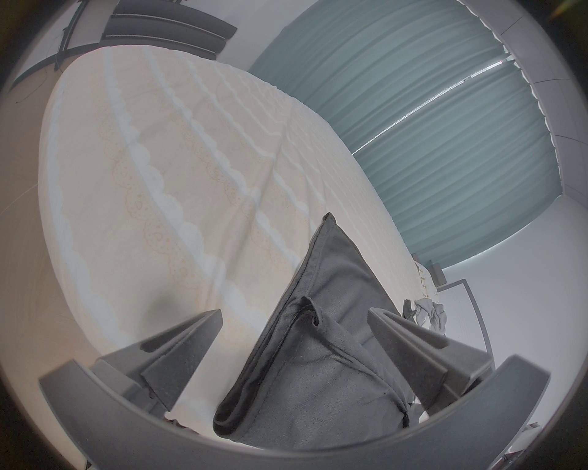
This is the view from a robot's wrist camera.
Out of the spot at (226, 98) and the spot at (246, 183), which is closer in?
the spot at (246, 183)
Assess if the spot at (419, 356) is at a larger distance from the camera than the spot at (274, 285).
no
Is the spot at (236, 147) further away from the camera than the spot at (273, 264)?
yes
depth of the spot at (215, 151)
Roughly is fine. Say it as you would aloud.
fifteen centimetres
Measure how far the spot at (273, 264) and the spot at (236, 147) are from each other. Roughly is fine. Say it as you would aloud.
fifteen centimetres
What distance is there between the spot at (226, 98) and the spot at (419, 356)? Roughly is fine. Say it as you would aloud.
thirty-eight centimetres
